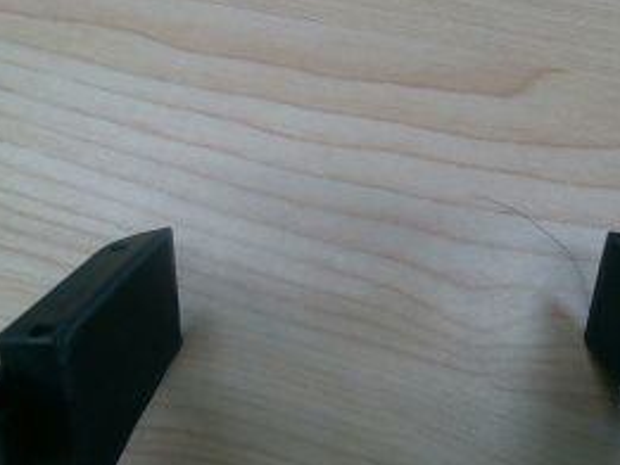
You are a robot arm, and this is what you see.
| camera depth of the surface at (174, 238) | 0.11 meters. |
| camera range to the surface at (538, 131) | 0.12 meters. |
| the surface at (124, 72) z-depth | 0.14 meters. |
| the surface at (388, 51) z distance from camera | 0.14 meters. |
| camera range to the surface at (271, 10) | 0.14 meters. |
